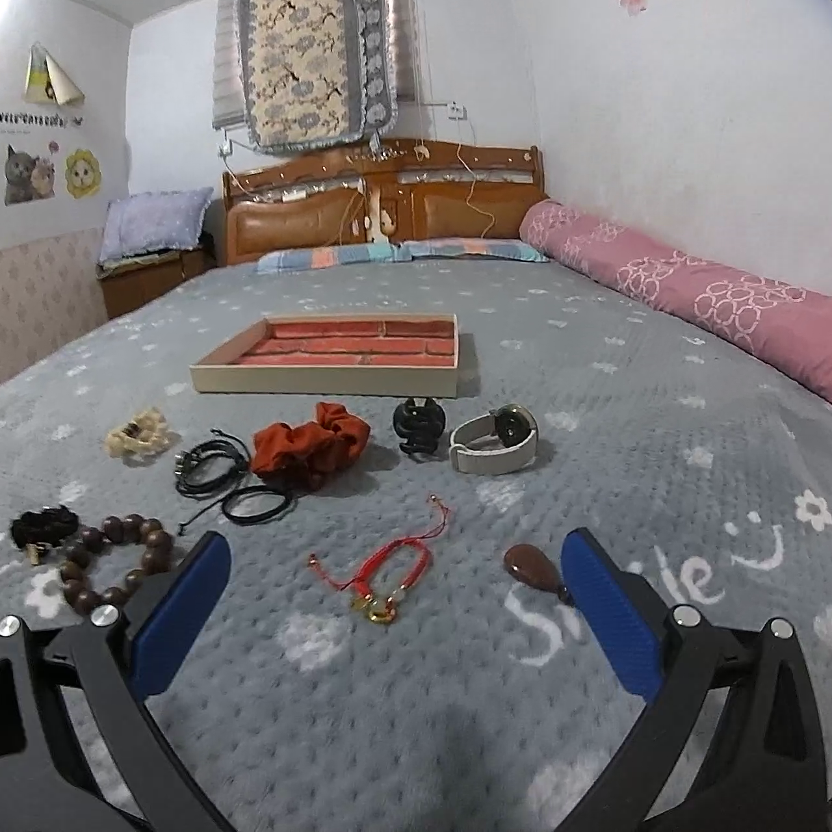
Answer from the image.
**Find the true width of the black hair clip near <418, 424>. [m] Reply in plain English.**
The black hair clip near <418, 424> is approximately 0.044 meters in width.

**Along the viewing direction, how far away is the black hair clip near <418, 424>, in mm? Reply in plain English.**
From where the picture was taken, the black hair clip near <418, 424> is about 327 millimeters away.

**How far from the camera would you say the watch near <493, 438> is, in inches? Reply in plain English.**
The watch near <493, 438> has a depth from the camera of 13.9 inches.

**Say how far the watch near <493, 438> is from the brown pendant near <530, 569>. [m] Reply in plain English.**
As the crow flies, the watch near <493, 438> to the brown pendant near <530, 569> is 0.164 meters.

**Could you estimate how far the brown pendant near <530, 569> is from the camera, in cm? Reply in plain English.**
The brown pendant near <530, 569> sits 20.3 centimeters from the camera.

